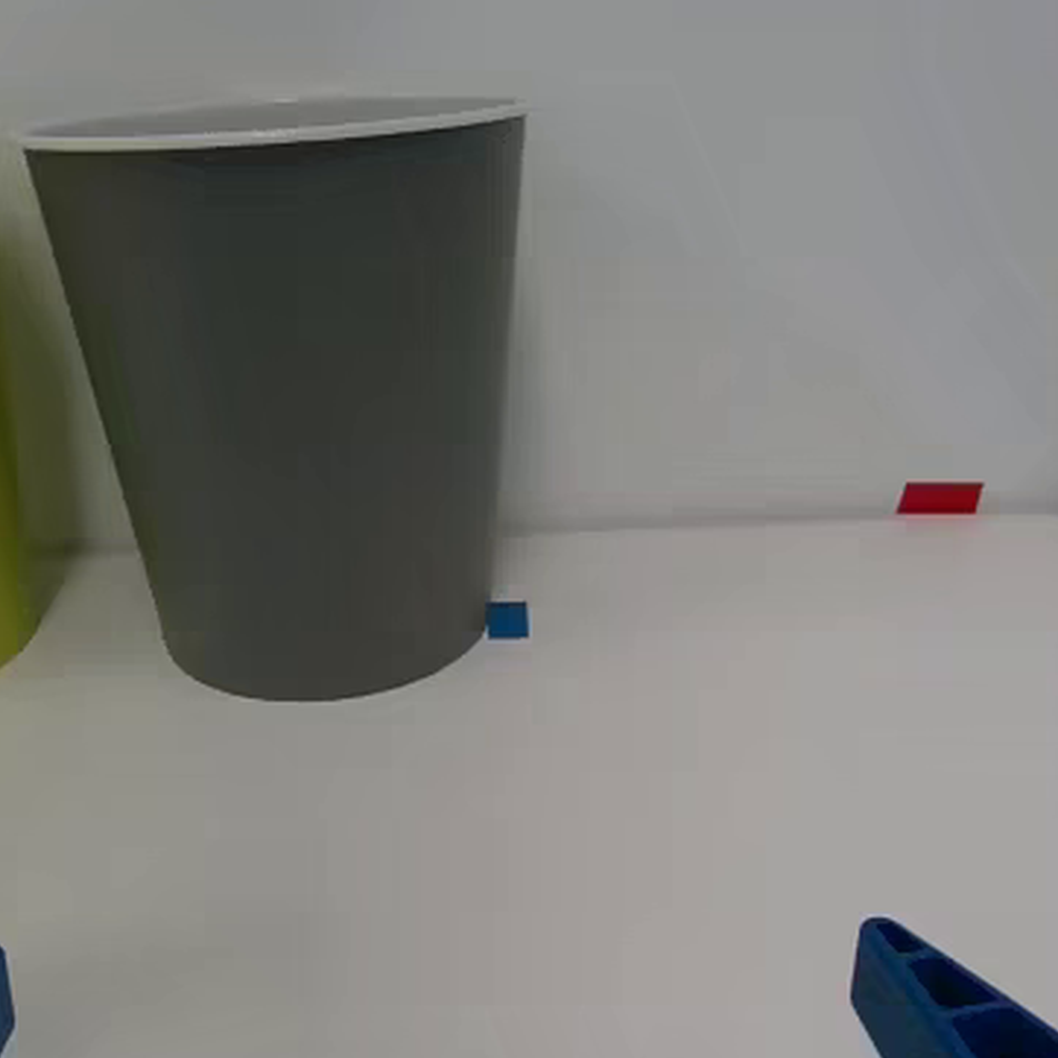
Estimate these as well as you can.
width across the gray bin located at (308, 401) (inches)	6.6
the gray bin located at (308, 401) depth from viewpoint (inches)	16.7
